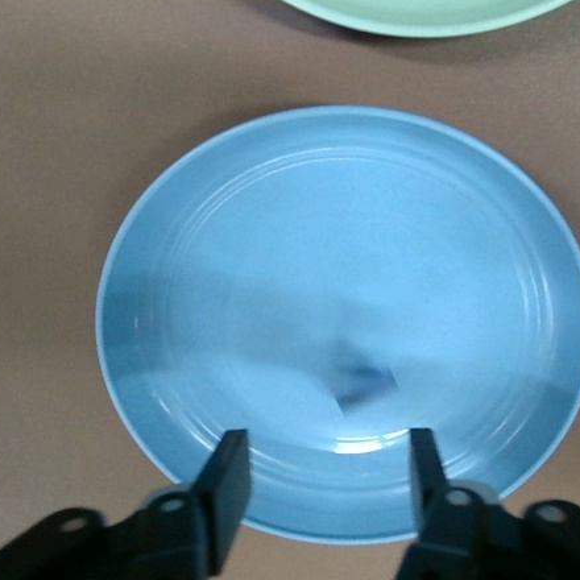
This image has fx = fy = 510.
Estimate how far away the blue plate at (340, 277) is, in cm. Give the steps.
Physical size ≈ 19.5 cm
Opposite edges: (122, 418), (567, 225)
Size in pixels = √((567 - 122)² + (418 - 225)²) = 485 px
Distance = focal length × physical size / size in pixels = 510 × 19.5 / 485 = 20.5 cm
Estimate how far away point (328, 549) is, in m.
0.278
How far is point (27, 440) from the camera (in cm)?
25.5
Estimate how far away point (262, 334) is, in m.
0.224
